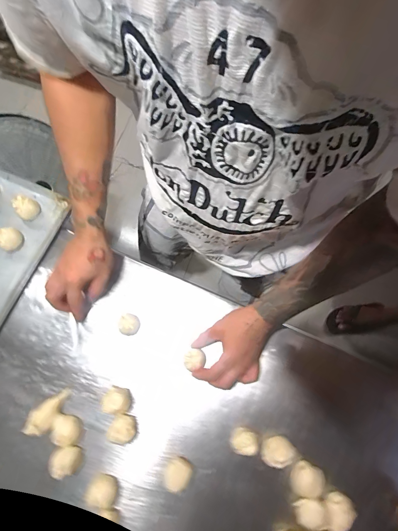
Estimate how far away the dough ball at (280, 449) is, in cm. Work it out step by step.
Endpoints: (260, 453), (297, 453)
True span ≈ 5.7 cm
Apparent span = 297 − 260 = 37 px
Focal length ≈ 290 px
Depth = focal length × true span / apparent span = 290 × 5.7 / 37 = 44.7 cm
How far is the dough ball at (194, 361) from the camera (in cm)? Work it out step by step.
Endpoints: (192, 348), (192, 372)
True span ≈ 3.9 cm
Apparent span = 372 − 348 = 24 px
Depth = focal length × true span / apparent span = 290 × 3.9 / 24 = 47.1 cm
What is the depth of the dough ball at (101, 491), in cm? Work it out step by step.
Endpoints: (101, 473), (101, 508)
True span ≈ 5.4 cm
Apparent span = 508 − 473 = 35 px
Depth = focal length × true span / apparent span = 290 × 5.4 / 35 = 44.7 cm
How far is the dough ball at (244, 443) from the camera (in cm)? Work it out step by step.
Endpoints: (244, 427), (244, 455)
True span ≈ 4.5 cm
Apparent span = 455 − 427 = 28 px
Depth = focal length × true span / apparent span = 290 × 4.5 / 28 = 46.6 cm
